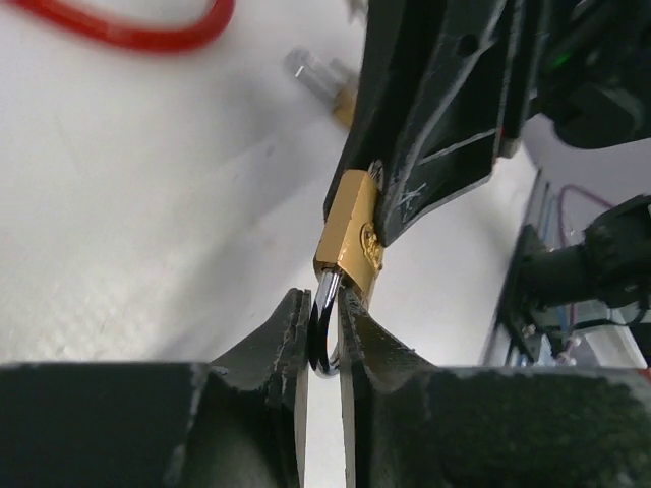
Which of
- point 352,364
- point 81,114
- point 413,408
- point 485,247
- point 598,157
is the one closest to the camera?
point 413,408

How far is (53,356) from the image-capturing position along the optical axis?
13.5cm

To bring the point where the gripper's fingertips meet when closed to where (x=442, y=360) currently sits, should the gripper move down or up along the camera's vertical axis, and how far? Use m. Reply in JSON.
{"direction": "down", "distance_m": 0.066}

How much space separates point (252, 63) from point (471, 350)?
0.274 m

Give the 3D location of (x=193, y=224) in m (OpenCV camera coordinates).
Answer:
(-0.062, -0.011, 0.188)

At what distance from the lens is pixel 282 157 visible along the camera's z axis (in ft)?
0.798

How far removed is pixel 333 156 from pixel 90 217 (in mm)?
166

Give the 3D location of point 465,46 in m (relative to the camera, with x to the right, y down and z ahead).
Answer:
(0.052, -0.075, 0.147)

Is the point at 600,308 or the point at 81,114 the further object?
the point at 600,308

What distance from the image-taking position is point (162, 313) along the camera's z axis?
16.5 cm

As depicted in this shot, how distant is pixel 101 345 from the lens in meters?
0.146

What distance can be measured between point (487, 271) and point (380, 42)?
29.5cm

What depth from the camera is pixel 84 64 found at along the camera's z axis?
0.174m

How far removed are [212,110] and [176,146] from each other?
3.6 centimetres

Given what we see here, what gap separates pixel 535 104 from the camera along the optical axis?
23.7 cm

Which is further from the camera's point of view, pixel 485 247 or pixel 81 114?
pixel 485 247

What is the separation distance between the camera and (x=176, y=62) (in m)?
0.209

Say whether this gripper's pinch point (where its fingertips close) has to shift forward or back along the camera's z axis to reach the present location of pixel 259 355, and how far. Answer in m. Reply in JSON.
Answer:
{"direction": "back", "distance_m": 0.067}

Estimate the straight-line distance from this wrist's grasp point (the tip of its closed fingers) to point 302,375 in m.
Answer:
0.053

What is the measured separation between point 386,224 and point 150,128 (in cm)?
12.2

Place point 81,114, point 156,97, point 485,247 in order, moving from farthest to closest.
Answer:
point 485,247
point 156,97
point 81,114

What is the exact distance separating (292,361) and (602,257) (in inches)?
15.98

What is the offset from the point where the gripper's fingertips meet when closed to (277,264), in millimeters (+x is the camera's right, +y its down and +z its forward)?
(-26, -9, 66)

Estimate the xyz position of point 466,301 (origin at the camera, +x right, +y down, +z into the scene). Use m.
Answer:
(0.123, 0.047, 0.349)

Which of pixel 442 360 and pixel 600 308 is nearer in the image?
pixel 442 360

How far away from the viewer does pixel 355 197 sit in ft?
0.462

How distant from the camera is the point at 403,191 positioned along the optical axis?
5.94 inches
